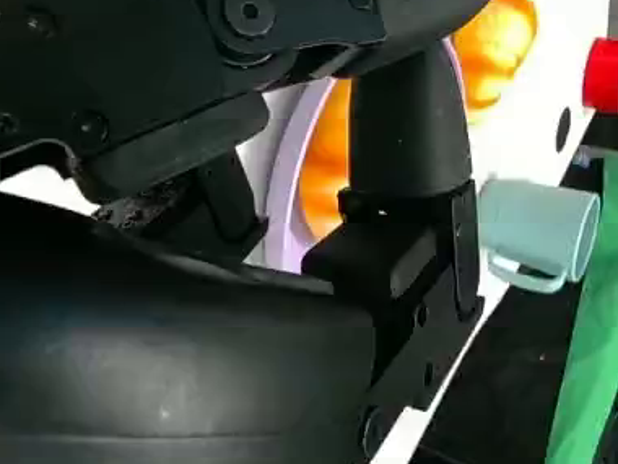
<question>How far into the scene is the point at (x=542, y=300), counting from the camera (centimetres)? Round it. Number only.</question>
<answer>101</answer>
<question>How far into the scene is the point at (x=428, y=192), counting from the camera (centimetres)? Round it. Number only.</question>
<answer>11</answer>
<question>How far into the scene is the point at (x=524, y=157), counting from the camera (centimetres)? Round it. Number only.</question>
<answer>63</answer>
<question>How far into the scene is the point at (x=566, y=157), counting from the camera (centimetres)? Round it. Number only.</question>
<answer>78</answer>
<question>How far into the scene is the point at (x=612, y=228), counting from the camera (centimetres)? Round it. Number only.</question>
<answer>105</answer>
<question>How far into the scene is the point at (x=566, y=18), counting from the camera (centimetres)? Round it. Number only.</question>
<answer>64</answer>
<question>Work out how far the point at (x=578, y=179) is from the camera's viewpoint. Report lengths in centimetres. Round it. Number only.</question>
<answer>114</answer>
